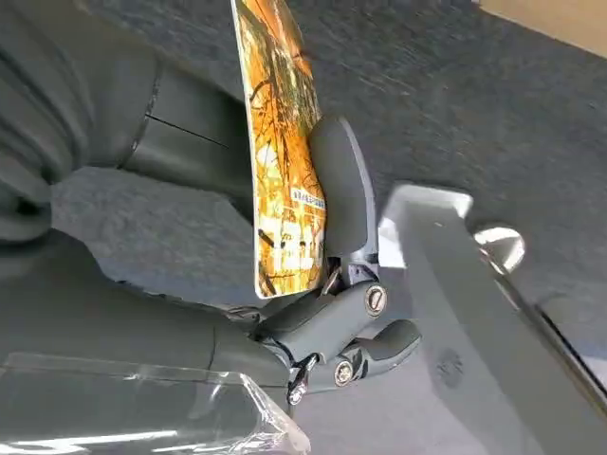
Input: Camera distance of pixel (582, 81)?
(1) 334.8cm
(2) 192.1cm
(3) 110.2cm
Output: 3
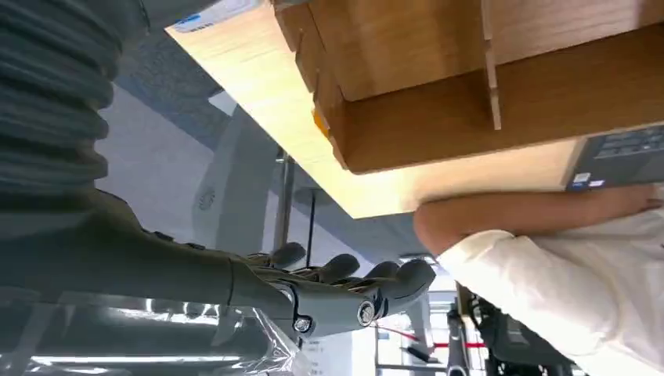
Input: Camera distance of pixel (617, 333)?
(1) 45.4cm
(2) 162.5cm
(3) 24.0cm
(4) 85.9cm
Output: 1
